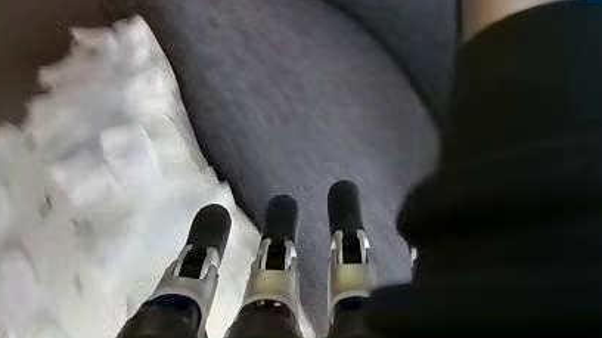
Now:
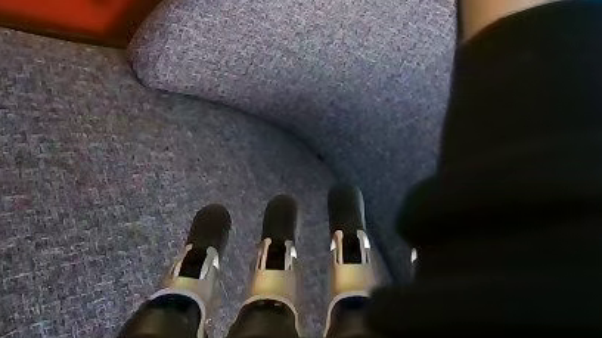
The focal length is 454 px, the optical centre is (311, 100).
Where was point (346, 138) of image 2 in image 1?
[388, 12]
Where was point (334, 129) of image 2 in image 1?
[379, 5]
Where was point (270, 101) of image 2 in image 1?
out of view
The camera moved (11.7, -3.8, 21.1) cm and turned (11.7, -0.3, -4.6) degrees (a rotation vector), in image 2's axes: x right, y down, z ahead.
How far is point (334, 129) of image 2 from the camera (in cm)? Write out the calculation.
In image 1: (379, 5)
Lens distortion: small
Corrected for the turn = (379, 5) rotated by (-11.7, 0.3, 4.6) degrees = (384, 105)
Parallax in x = 384 - 334 = 50 px
Pixels from centre = 384 - 311 = 73 px
Depth = (focal length * move right - pixels from centre * move ahead) / parallax = (454 * 11.7 - 73 * 21.1) / 50 = (5311.8 - 1540.3) / 50 = 3771.5 / 50 = 75.4 cm
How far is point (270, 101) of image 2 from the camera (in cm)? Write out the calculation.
In image 1: out of view, so can't triangulate
Estimated depth ≈ 68.7 cm
